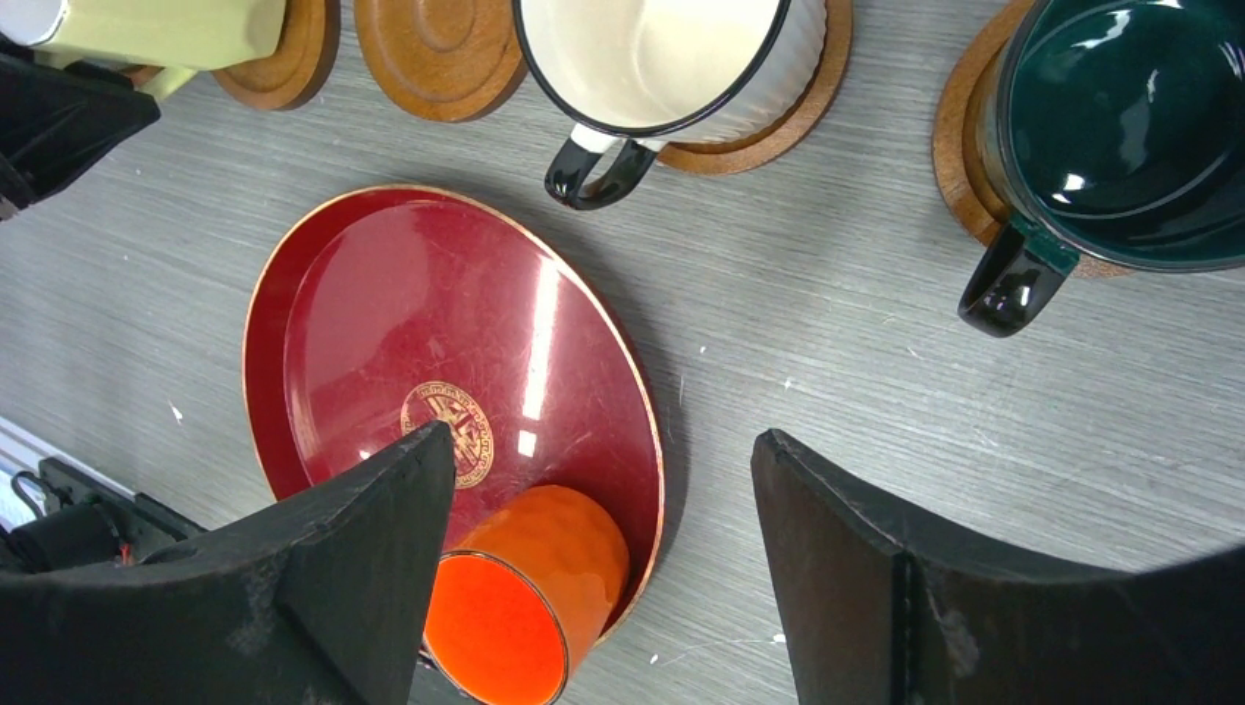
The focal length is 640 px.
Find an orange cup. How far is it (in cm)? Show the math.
Pixel: (529, 583)
Edge pixels: (457, 548), (595, 640)
Size in pixels = √((595 - 457)² + (640 - 548)²) = 166 px
Actual size ≈ 8.0 cm
Depth = focal length · actual size / size in pixels = 640 · 8.0 / 166 = 30.8 cm
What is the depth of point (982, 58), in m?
0.232
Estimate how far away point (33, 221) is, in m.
0.525
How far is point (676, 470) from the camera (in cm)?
34.0
